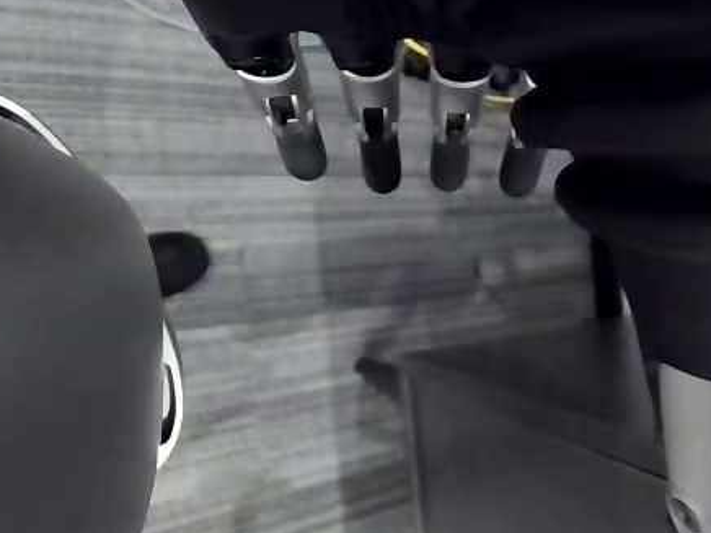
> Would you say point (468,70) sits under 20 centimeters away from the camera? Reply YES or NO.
YES
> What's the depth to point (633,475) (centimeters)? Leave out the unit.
21.5
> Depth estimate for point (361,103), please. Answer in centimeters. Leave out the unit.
14.6
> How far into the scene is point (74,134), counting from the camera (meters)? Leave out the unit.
0.605
